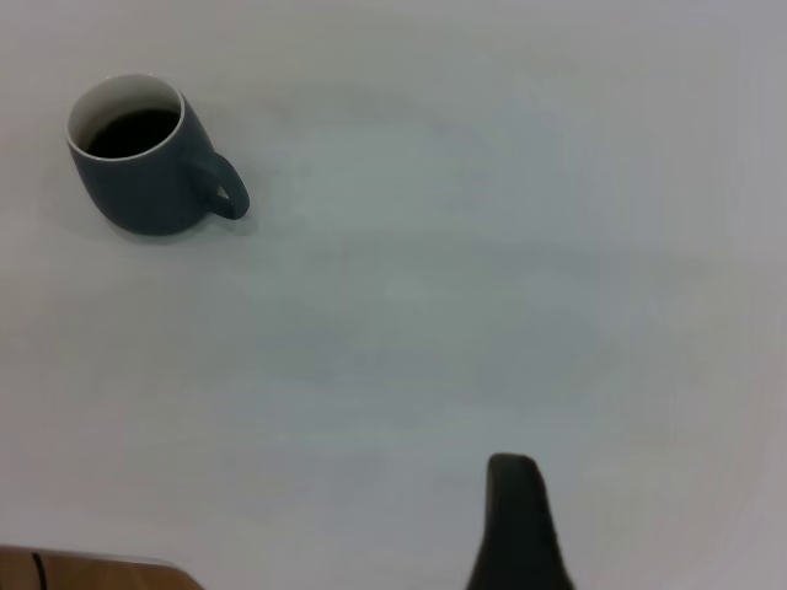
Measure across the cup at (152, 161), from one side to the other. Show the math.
Physical size ≈ 9.1 cm
Edge pixels: (95, 202), (202, 127)
Size in pixels = √((202 - 95)² + (202 - 127)²) = 131 px
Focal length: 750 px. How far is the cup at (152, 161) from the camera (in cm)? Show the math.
Distance from the camera = focal length × physical size / size in pixels = 750 × 9.1 / 131 = 52.1 cm
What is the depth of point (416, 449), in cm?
48.1
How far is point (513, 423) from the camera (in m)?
0.49
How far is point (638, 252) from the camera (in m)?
0.55
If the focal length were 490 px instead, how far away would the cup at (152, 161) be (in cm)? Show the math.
Distance from the camera = focal length × physical size / size in pixels = 490 × 9.1 / 131 = 34.0 cm
